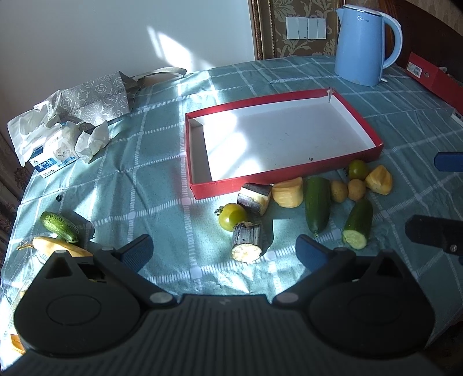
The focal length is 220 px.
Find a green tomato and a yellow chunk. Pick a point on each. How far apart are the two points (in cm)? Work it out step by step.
Green tomato: pixel (233, 215), depth ≈ 25.0 cm
Yellow chunk: pixel (288, 189), depth ≈ 26.3 cm
Difference across the image ≈ 7.7 cm
Depth difference = 26.3 − 25.0 = 1.3 cm
Distance = √(difference across the image² + depth difference²) = √(7.7² + 1.3²) = 7.8 cm
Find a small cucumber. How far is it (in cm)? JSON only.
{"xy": [59, 227], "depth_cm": 26.8}
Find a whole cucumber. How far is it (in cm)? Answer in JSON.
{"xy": [317, 204], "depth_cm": 24.3}
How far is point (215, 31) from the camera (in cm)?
64.0
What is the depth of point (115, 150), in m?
0.413
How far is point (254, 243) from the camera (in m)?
0.220
